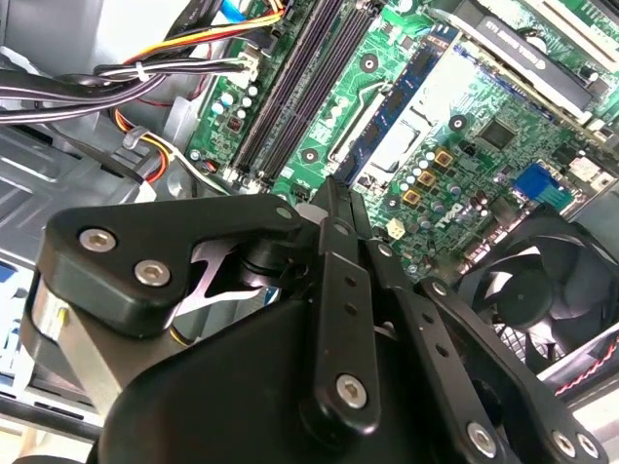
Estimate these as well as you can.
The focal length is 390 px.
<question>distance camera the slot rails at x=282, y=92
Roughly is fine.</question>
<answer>0.25 metres.</answer>
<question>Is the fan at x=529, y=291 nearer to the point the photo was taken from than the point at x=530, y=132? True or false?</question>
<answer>True.</answer>
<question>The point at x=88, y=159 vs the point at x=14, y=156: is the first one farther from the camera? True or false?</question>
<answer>False.</answer>
